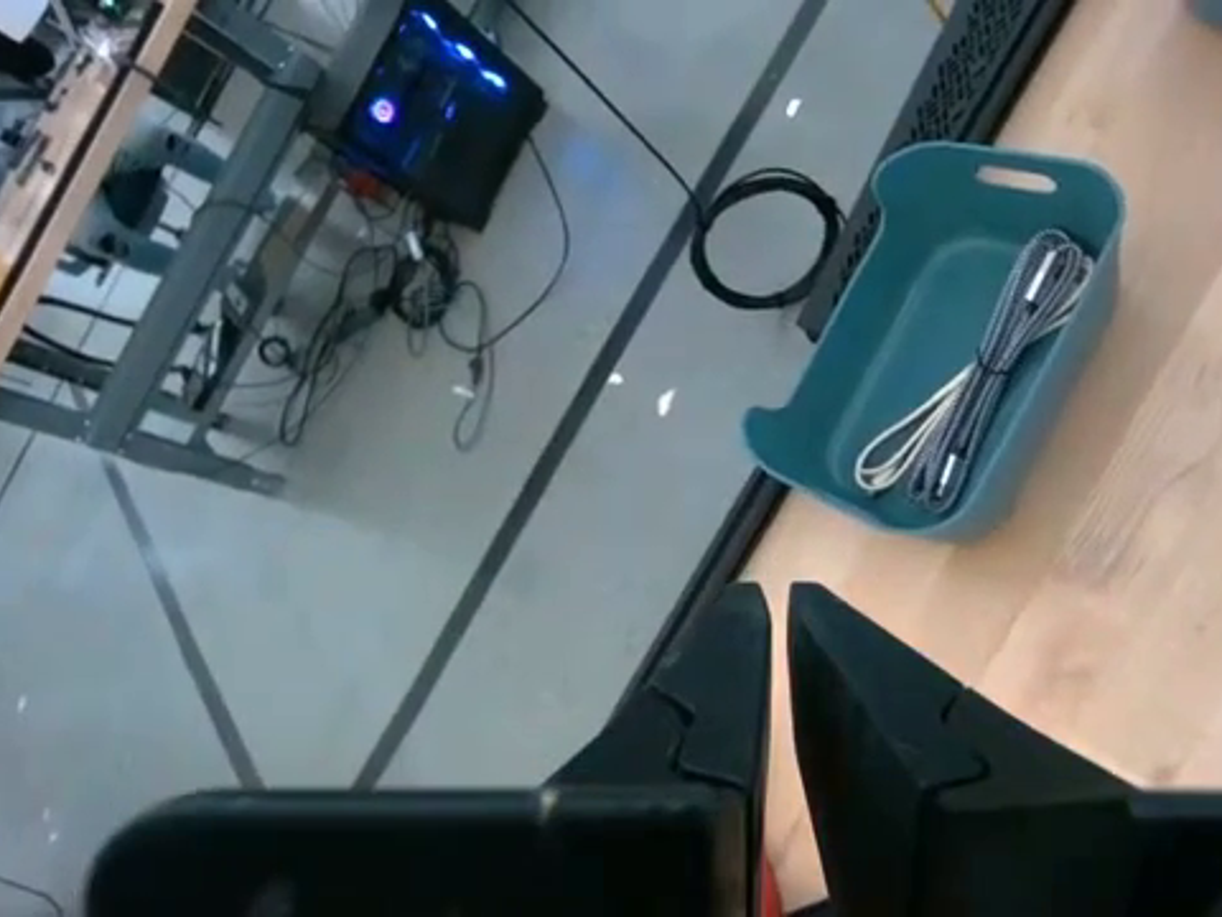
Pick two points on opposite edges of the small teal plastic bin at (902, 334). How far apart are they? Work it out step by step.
Physical span ~ 21.2 cm
Edge pixels: (853, 512), (1039, 155)
Span in the image = sqrt((1039 - 853)**2 + (512 - 155)**2) = 403 px
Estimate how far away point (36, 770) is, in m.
2.99
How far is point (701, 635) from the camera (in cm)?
8.9
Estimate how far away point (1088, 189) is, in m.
0.40
